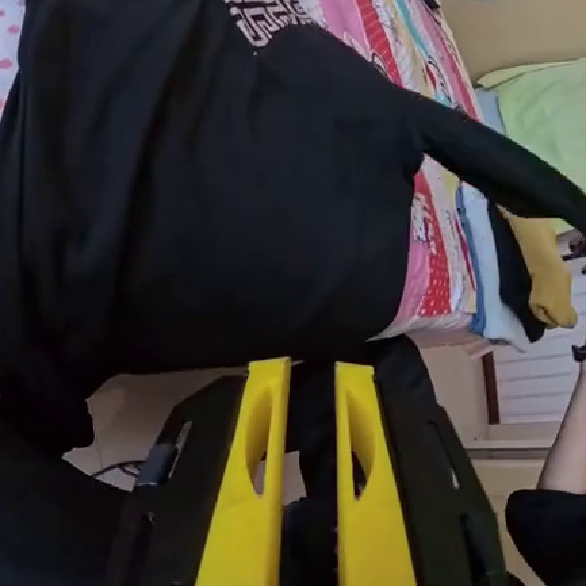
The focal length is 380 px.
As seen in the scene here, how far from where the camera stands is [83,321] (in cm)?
20.9

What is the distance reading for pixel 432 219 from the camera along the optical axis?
599 millimetres

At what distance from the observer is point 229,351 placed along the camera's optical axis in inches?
13.11

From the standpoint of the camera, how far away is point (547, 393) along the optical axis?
89.55 inches

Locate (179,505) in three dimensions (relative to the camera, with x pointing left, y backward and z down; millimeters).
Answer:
(25, -69, 43)

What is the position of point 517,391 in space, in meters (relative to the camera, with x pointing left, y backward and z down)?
(-1.639, -2.417, 0.660)

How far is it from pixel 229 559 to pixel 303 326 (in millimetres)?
300

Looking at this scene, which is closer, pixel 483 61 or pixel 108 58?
pixel 108 58

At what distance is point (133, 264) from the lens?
223 millimetres

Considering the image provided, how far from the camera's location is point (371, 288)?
39.6cm

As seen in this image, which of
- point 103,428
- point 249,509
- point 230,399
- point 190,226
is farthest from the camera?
point 103,428

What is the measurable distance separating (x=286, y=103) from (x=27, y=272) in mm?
256

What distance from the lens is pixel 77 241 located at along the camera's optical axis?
19.5 cm

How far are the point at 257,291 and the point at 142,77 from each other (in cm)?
17.7

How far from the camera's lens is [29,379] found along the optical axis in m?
0.196

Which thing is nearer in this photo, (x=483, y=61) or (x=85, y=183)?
(x=85, y=183)

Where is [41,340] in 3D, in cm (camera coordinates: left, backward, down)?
(14.7, -19.6, 2.1)

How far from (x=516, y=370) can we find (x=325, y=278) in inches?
105.73

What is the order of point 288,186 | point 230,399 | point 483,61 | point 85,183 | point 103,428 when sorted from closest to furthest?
point 230,399 → point 85,183 → point 288,186 → point 103,428 → point 483,61

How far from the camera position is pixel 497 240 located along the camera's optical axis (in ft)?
2.424

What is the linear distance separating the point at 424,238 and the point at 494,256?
0.993 feet

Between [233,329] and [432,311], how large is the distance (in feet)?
1.199
